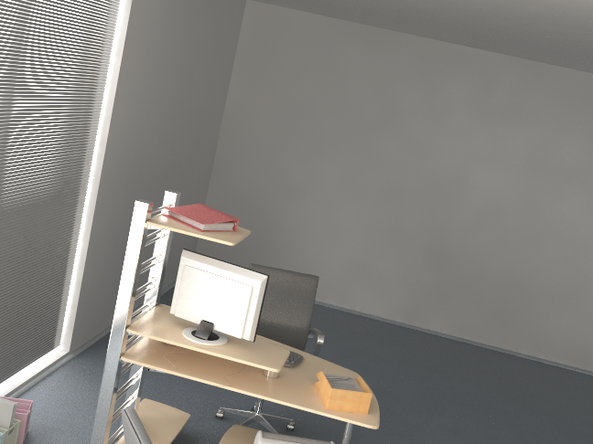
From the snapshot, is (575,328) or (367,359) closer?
(367,359)

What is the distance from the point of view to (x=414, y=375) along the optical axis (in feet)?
23.6

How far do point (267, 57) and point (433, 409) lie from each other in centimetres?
405

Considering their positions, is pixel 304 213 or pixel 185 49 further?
pixel 304 213

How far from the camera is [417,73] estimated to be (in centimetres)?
827

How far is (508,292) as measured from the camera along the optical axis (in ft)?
27.7

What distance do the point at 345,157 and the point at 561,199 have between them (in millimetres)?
2246

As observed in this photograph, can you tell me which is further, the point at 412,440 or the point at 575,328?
the point at 575,328

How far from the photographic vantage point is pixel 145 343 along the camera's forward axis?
179 inches

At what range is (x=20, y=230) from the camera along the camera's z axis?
4.88m

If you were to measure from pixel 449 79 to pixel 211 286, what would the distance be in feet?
15.5

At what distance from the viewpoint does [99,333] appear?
6.49m

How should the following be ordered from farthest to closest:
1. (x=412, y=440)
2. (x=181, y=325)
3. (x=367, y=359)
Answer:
(x=367, y=359) → (x=412, y=440) → (x=181, y=325)

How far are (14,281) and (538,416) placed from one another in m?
4.42

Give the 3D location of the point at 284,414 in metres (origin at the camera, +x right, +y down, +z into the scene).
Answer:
(-0.09, 1.37, 5.80)

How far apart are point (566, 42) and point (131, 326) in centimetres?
364

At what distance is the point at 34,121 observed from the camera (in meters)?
4.70

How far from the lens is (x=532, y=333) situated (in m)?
8.46

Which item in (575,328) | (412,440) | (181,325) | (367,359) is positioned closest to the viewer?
(181,325)

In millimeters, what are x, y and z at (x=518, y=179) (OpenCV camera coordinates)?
(2269, -435, 8261)

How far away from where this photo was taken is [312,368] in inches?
186

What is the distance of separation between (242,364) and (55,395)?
5.00 ft

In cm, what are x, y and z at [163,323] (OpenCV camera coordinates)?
(-73, 56, 445)
